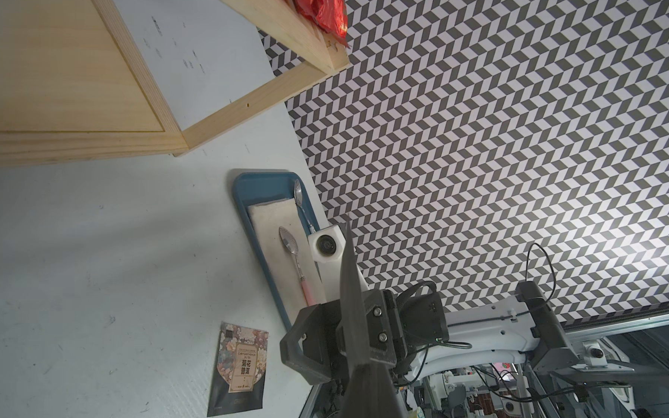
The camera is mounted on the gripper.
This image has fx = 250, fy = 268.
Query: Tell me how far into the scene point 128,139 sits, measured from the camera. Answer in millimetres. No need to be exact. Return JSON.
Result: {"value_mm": 261}
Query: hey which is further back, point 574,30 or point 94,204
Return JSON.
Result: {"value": "point 574,30"}
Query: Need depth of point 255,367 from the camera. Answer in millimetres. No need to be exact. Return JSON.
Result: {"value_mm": 328}
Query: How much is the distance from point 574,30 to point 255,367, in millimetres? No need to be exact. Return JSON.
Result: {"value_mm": 831}
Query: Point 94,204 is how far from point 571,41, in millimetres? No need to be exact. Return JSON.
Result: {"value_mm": 823}
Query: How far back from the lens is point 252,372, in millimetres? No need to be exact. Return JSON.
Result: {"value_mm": 321}
